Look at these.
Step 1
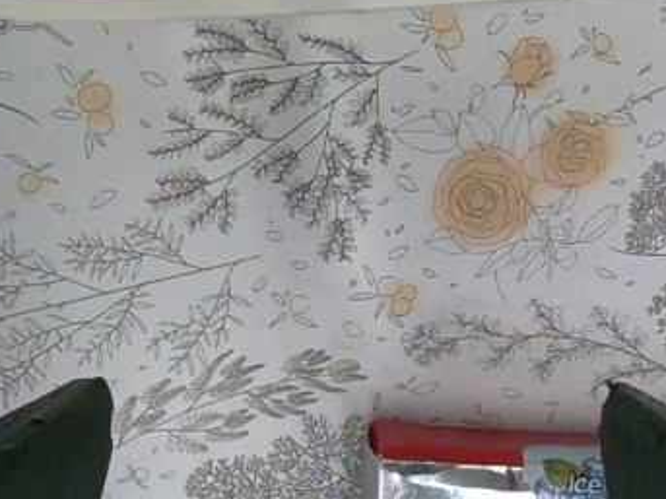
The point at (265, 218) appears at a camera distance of 13.2 inches.
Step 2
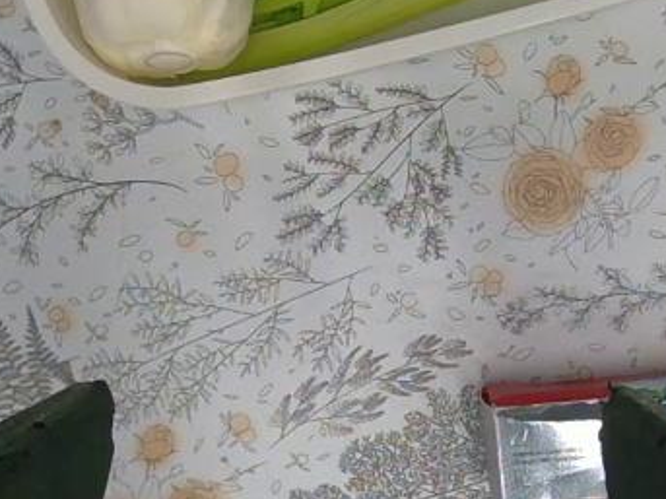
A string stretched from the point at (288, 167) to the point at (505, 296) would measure 4.9 inches.
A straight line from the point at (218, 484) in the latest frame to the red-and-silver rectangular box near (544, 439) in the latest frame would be 6.6 inches long.
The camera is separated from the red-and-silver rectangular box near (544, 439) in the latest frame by 14.5 inches.
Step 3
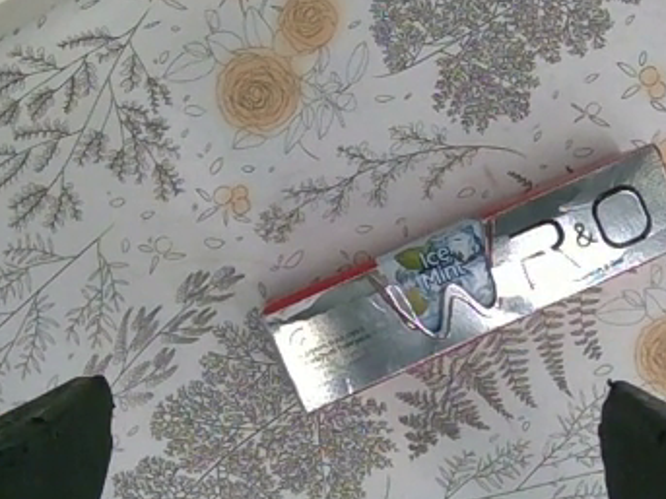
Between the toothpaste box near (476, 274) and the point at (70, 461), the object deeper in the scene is the toothpaste box near (476, 274).
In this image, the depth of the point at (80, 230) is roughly 15.8 inches.
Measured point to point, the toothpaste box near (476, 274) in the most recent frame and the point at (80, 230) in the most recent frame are 7.4 inches apart.
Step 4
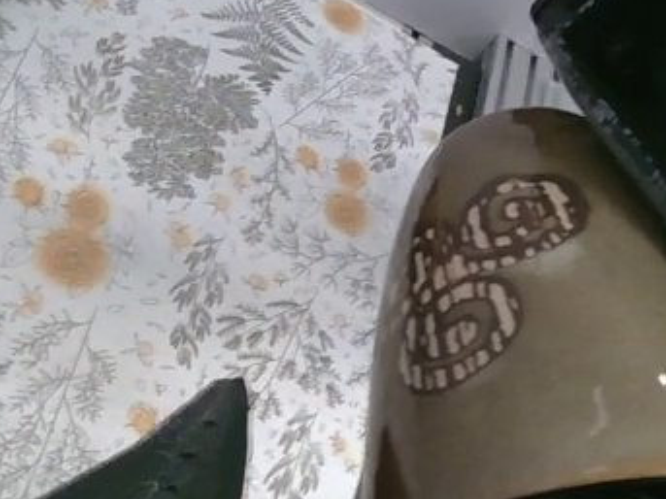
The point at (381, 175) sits 28.1 inches from the camera.
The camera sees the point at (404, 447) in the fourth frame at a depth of 4.5 inches.
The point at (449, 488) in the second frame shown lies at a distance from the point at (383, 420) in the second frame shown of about 1.9 inches.
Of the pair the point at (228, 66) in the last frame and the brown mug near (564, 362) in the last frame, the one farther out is the point at (228, 66) in the last frame.
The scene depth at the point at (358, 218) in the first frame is 13.3 inches.
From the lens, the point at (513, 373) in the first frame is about 13.5 inches away.
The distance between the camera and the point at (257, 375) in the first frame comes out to 13.5 inches.
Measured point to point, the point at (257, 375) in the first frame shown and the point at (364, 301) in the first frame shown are 2.1 inches apart.
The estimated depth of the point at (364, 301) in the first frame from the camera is 13.4 inches.
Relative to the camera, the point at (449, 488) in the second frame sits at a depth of 16.4 inches.
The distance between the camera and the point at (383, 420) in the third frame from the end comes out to 16.5 inches.
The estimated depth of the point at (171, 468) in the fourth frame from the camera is 3.9 inches.
